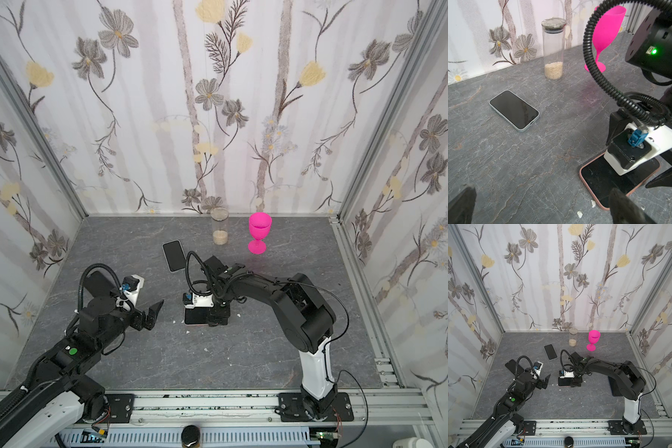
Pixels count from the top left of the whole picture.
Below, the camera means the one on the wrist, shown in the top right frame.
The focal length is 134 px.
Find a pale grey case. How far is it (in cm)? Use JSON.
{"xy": [514, 110], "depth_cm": 36.6}
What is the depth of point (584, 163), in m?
0.277
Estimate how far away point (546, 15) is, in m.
0.529
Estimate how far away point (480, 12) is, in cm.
43.4
